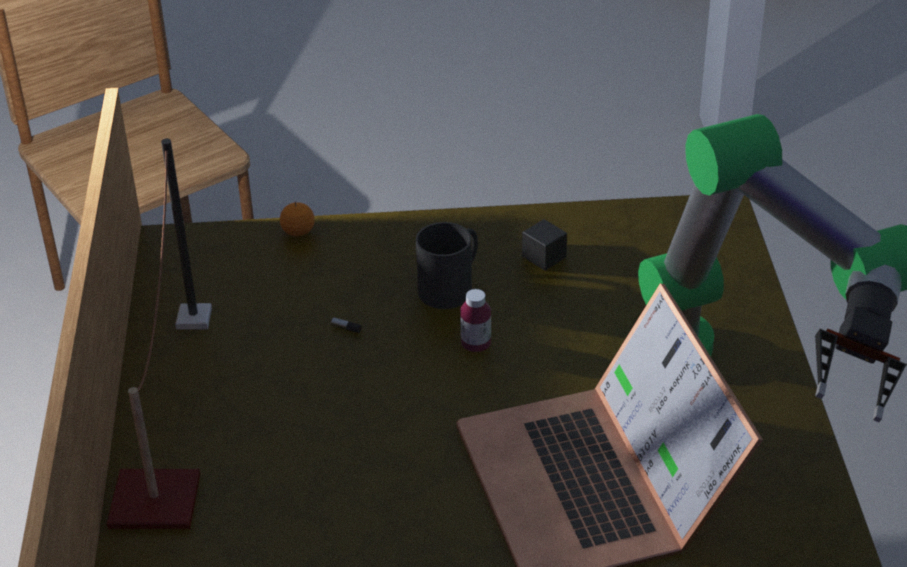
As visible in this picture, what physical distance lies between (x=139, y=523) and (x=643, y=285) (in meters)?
0.855

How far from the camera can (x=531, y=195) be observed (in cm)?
443.5

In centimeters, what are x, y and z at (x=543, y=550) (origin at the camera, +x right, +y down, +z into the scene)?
(12.6, 37.6, 224.4)

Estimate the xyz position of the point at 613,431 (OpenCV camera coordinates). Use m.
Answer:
(0.244, 0.226, 2.424)

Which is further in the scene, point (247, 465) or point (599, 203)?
point (599, 203)

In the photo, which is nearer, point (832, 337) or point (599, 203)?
point (832, 337)

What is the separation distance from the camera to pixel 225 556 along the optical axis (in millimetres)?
2260

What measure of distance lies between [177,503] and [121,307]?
1.393 ft

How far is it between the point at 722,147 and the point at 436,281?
0.636 metres

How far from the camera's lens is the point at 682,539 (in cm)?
224.3

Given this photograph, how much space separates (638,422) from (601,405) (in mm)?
101

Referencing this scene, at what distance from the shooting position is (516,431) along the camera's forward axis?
2.427 metres

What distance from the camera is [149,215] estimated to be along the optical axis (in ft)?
14.425

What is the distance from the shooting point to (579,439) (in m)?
2.412

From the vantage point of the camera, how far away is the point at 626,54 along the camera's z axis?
5006 millimetres

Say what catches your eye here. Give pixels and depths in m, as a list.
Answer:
- battery (346, 325): 2.627 m
- mug (445, 264): 2.612 m

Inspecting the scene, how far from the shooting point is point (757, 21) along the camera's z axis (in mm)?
4283

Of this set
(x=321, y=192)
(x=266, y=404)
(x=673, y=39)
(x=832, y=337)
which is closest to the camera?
(x=832, y=337)
